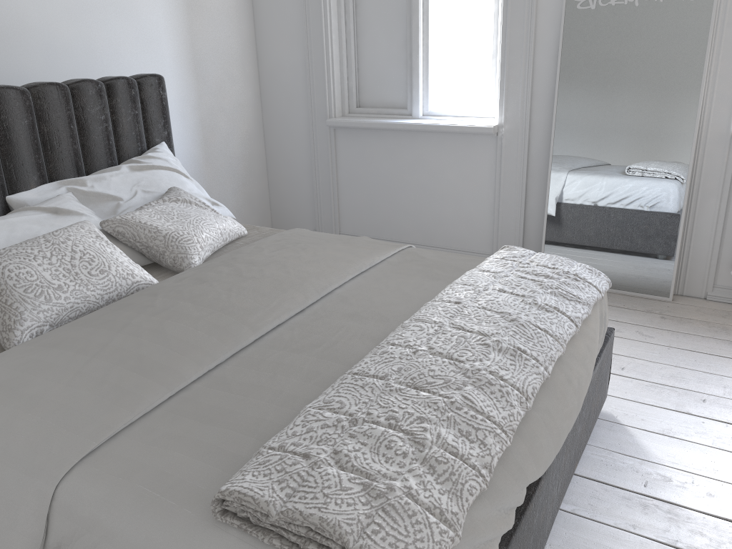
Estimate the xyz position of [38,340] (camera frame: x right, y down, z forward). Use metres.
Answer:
(-0.85, 0.18, 1.66)

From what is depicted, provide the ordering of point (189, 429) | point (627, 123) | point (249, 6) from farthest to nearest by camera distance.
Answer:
point (249, 6) > point (627, 123) > point (189, 429)

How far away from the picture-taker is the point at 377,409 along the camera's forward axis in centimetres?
125

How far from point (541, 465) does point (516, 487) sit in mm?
137

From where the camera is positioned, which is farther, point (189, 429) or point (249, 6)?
point (249, 6)

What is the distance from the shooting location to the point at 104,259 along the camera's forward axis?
6.47ft

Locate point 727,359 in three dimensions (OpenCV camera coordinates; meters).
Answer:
(1.48, 0.36, 2.60)

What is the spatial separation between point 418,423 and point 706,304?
249 cm

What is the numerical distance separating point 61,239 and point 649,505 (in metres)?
1.92

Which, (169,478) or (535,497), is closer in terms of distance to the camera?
(169,478)

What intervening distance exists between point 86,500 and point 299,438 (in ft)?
1.31

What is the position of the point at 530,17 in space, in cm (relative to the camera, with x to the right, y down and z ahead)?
(83, -128, 319)

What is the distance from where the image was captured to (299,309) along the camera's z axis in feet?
6.04

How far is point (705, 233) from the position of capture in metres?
3.10

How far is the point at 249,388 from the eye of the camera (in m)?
1.44

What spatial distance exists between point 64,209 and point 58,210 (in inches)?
0.8

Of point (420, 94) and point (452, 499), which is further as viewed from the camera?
point (420, 94)

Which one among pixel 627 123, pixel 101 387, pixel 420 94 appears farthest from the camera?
pixel 420 94

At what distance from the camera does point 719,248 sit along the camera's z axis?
3105mm

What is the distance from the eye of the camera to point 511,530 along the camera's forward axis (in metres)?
1.32

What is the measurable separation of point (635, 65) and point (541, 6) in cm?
56

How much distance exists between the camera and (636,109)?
3.04 m

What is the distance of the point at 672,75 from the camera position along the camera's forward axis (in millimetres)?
2928
